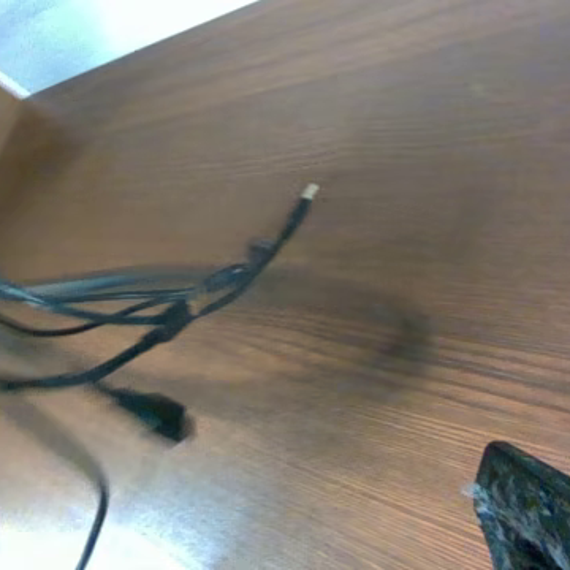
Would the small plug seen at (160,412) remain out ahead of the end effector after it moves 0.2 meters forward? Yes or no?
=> Yes
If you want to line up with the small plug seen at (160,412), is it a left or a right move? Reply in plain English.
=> For alignment with the small plug seen at (160,412), the direction of travel is left.
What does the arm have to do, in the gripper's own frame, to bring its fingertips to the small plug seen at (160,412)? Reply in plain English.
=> Using the gripper's own axes, the move from the fingertips to the small plug seen at (160,412) is 0.064 meters to the left, 0.219 meters down and 0.291 meters forward.
